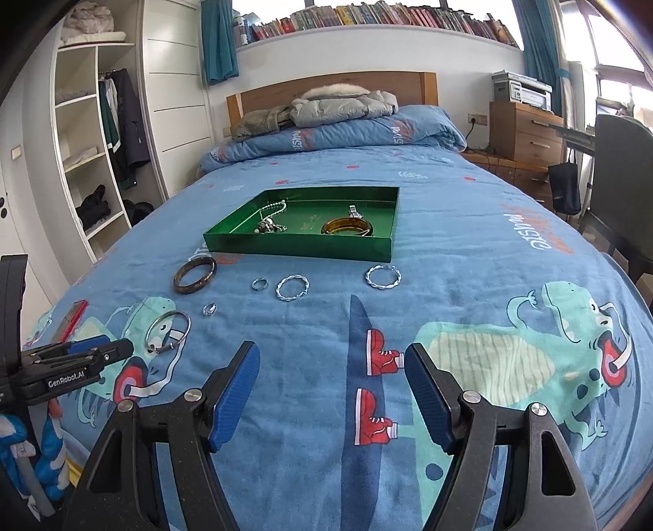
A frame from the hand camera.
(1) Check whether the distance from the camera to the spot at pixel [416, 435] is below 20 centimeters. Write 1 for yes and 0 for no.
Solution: 1
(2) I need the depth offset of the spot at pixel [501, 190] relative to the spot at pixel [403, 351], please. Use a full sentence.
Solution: Compared with the spot at pixel [403, 351], the spot at pixel [501, 190] is farther from the lens by 34.2 centimeters.
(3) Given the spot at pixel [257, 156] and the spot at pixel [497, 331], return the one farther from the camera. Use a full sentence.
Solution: Of the spot at pixel [257, 156] and the spot at pixel [497, 331], the one sitting further away is the spot at pixel [257, 156].
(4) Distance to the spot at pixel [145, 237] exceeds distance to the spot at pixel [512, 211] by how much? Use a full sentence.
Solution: With the spot at pixel [512, 211] set to zero depth, the spot at pixel [145, 237] sits at 12.6 centimeters.
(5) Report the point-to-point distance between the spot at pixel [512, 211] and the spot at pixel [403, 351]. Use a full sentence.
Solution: The distance from the spot at pixel [512, 211] to the spot at pixel [403, 351] is 43.5 centimeters.
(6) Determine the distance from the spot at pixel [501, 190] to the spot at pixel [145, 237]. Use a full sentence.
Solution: The spot at pixel [145, 237] lies at a distance from the spot at pixel [501, 190] of about 98.6 centimeters.
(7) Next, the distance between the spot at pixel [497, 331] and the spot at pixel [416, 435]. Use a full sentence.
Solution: Between the spot at pixel [497, 331] and the spot at pixel [416, 435], the distance is 12.7 centimeters.
